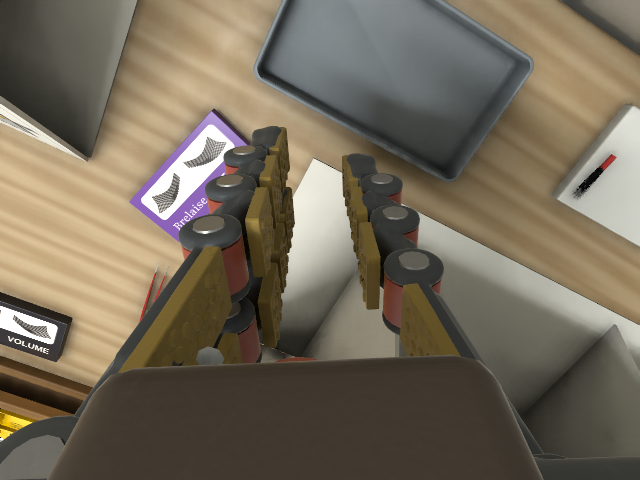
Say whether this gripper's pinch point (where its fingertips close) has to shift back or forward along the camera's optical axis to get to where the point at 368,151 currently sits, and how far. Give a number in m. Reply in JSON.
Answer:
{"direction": "forward", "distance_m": 0.181}

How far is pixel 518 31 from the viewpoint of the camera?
0.31 metres

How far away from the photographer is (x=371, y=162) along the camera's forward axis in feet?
0.56

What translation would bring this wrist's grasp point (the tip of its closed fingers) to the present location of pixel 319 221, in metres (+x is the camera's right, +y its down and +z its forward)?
(0.001, 0.001, 0.205)

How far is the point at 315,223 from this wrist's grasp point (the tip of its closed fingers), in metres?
0.21

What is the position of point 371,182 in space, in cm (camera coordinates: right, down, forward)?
(1.8, -2.0, 15.2)

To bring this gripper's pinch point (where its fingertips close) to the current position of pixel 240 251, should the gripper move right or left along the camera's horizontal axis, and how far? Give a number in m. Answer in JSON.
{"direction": "left", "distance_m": 0.018}

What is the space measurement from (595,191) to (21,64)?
450 mm

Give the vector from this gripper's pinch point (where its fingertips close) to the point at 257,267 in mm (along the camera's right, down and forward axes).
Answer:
(-15, 24, -53)

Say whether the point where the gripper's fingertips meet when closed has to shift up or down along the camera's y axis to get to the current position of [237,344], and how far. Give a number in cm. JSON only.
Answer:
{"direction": "down", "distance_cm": 4.3}

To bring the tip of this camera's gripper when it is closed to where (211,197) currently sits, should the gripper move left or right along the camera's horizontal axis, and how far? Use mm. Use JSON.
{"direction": "left", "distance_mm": 29}

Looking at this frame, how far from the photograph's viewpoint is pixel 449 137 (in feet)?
1.12

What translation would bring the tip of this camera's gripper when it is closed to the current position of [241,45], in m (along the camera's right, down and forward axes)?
(-0.055, -0.124, 0.146)

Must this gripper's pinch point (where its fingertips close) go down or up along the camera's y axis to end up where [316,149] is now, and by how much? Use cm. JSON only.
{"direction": "up", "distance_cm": 5.6}

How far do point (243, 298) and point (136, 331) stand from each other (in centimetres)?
4.8

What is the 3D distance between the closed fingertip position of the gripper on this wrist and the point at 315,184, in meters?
0.19

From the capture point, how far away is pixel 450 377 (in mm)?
32

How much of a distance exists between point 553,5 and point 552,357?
323mm

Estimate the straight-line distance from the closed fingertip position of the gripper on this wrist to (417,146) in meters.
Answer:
0.20

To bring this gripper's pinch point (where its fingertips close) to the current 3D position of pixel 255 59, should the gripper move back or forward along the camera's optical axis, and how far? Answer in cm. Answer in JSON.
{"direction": "forward", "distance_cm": 15.1}
